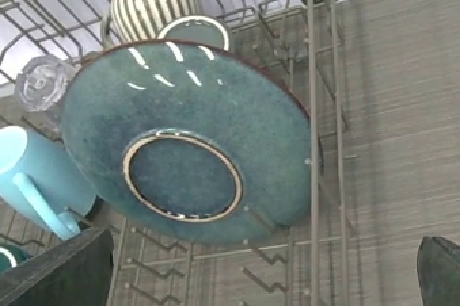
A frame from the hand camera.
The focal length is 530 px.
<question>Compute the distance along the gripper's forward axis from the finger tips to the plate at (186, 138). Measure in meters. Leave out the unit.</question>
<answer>0.182</answer>
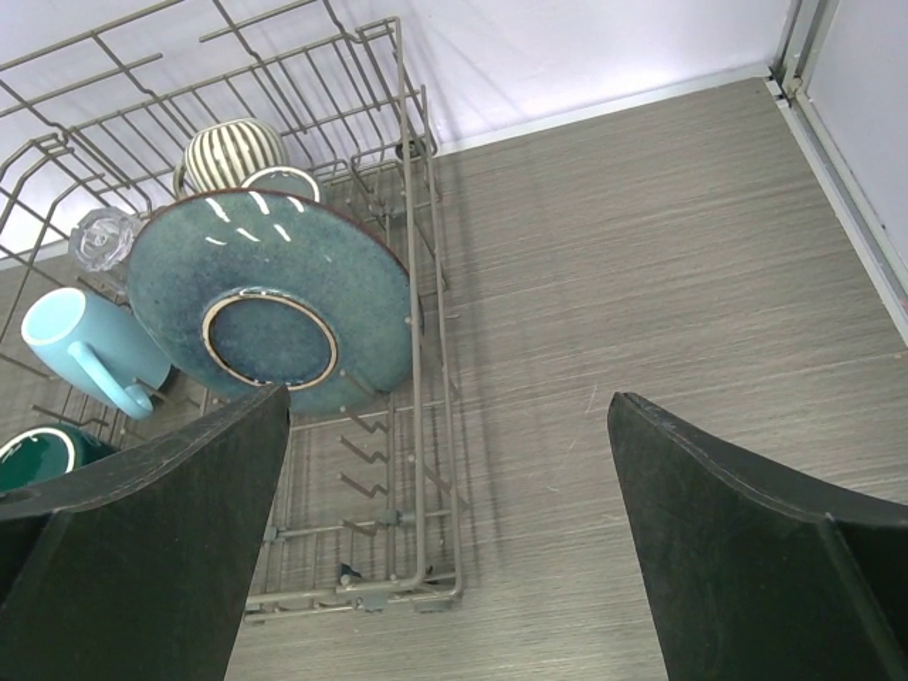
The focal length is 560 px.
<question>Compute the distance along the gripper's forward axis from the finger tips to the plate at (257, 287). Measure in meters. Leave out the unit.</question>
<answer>0.170</answer>
